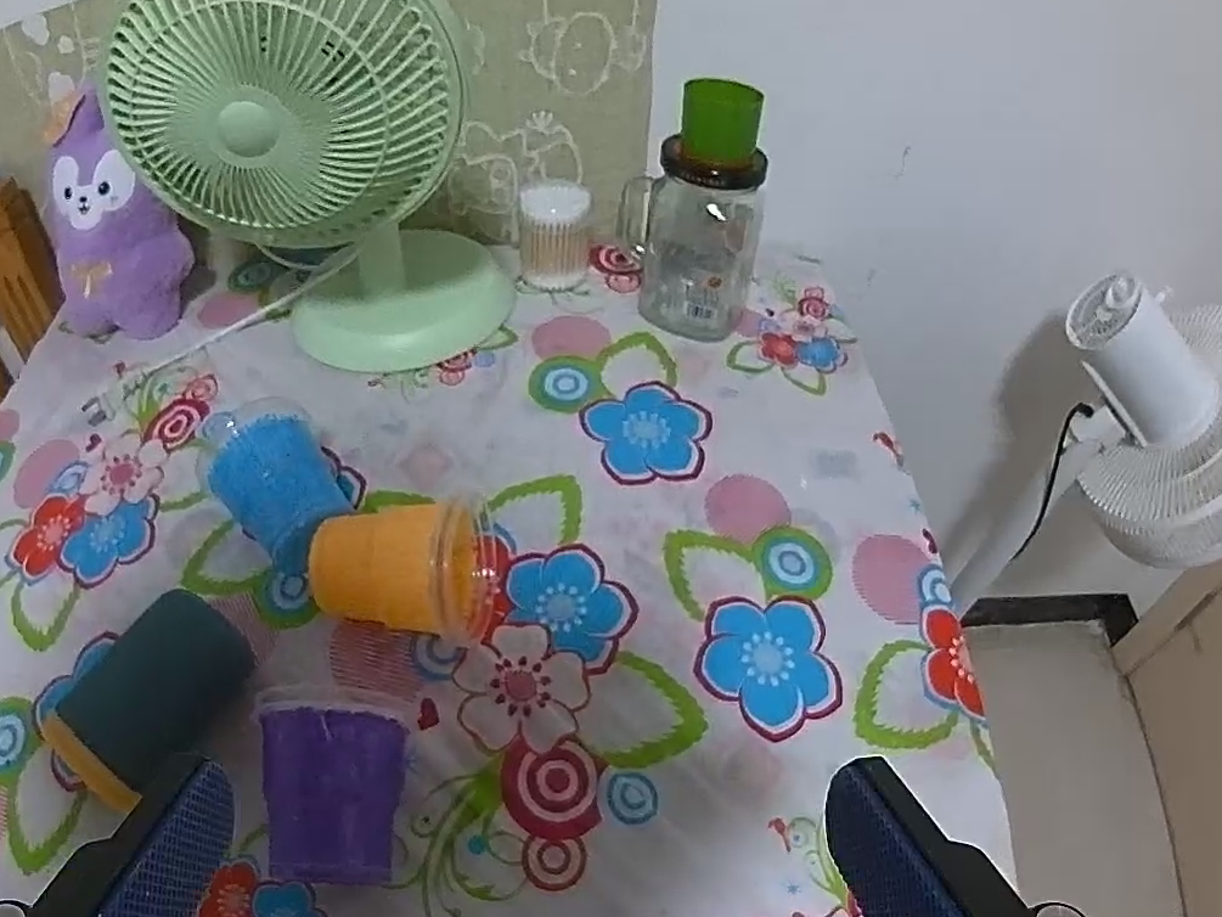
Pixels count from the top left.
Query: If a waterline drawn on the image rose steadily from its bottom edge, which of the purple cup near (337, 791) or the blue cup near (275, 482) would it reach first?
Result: the purple cup
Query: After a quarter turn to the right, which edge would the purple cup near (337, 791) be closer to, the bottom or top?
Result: top
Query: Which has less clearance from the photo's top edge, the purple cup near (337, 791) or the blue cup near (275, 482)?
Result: the blue cup
